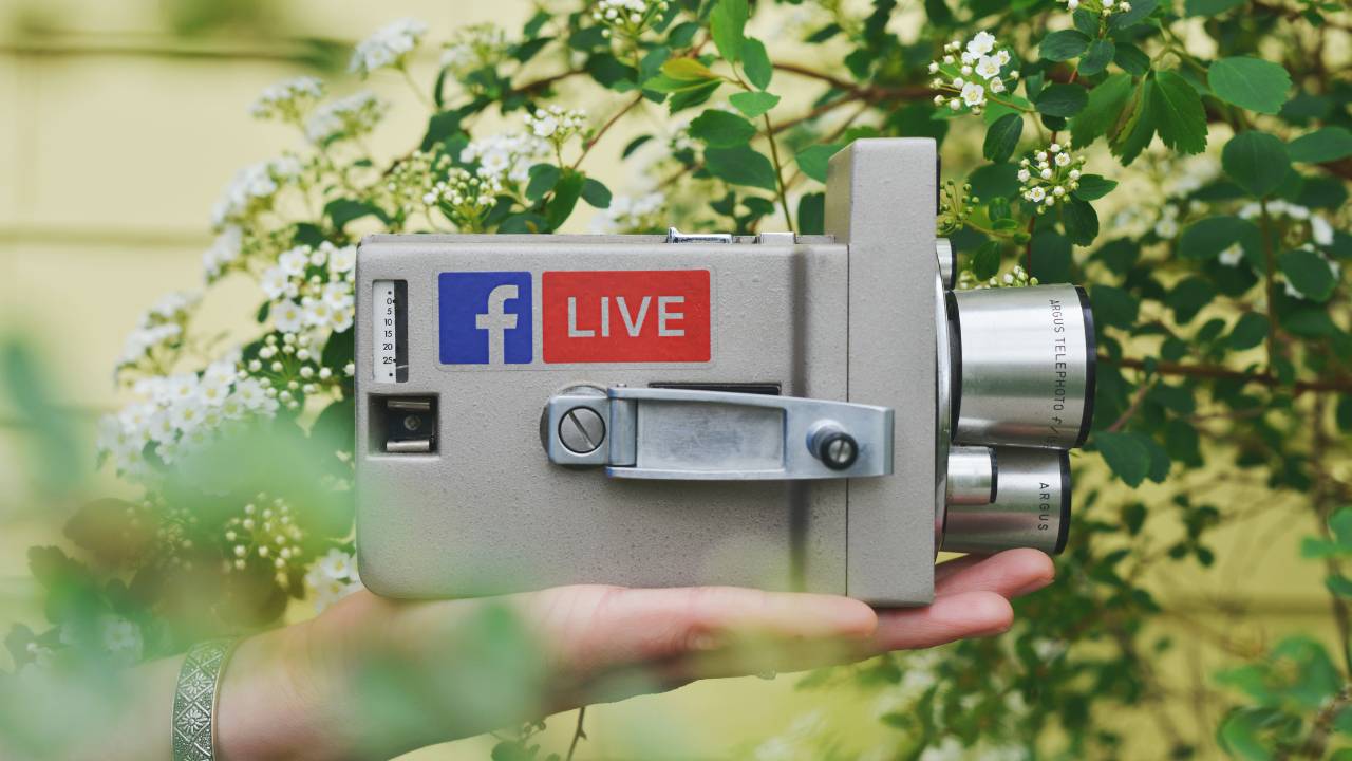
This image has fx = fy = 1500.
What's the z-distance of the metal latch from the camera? 31.6 cm
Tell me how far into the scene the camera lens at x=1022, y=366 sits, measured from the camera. 32.4 cm
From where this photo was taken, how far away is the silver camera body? 31.6 cm
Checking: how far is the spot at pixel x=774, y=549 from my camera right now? 32.4 cm
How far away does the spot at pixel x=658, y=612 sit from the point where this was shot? 30.9 cm
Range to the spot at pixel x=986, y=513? 33.9 cm
